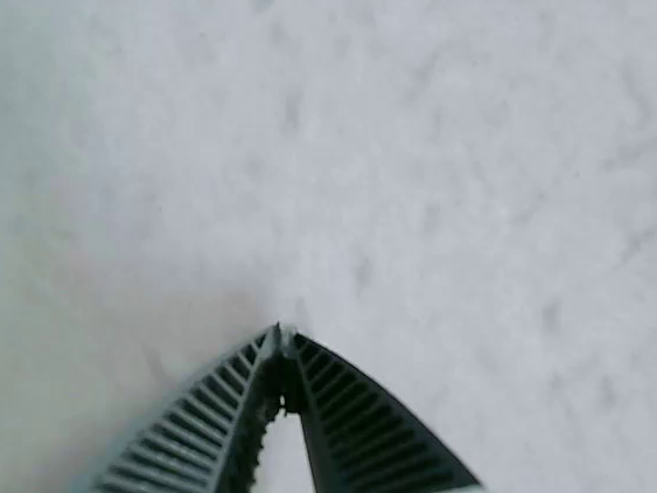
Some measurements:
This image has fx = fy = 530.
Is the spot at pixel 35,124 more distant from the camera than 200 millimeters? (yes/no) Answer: No
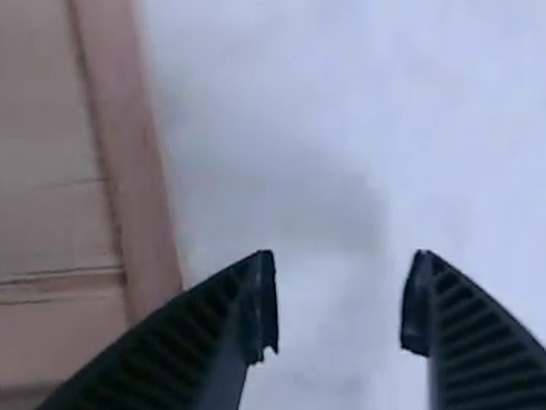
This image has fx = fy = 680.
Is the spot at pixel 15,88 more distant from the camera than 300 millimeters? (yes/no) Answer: No
